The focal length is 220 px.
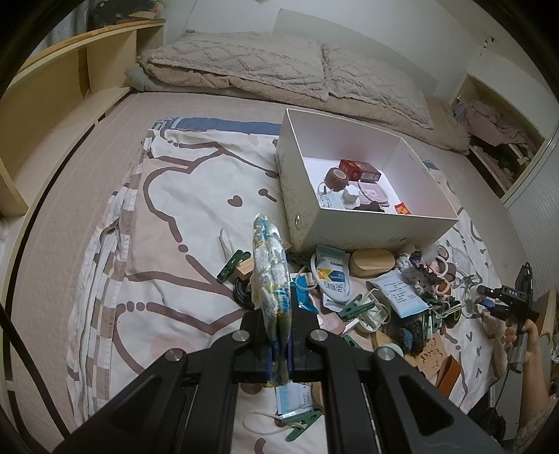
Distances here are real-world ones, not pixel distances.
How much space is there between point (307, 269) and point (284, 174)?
17.4cm

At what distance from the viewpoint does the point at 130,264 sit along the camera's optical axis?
233mm

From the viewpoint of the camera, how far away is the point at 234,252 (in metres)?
0.290

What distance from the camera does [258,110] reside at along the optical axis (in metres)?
0.610

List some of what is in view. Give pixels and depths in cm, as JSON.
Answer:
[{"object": "crinkly blue-and-yellow printed packet", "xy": [270, 276], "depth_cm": 7.2}, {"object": "cartoon-print sheet", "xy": [195, 215], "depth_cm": 30.8}, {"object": "open white cardboard box", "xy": [370, 227], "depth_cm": 27.1}, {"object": "bed", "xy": [105, 195], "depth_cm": 28.9}]

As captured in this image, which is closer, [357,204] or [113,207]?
[113,207]

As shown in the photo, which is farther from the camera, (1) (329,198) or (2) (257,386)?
(1) (329,198)

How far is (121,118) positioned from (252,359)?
701 mm

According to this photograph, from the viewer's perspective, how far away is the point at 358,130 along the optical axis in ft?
1.358

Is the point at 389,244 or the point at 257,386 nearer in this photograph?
the point at 257,386

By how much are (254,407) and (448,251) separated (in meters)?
0.534

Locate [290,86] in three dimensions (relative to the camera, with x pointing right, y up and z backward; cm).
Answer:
(4.9, 57.2, -65.8)

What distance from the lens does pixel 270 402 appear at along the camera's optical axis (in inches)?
7.41

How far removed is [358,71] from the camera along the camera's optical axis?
0.690m

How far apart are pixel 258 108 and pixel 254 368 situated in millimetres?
742

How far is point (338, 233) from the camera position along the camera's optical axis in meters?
0.275

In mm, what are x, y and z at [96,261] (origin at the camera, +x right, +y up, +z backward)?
(-244, -31, -212)

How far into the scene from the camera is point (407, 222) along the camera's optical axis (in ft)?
0.893
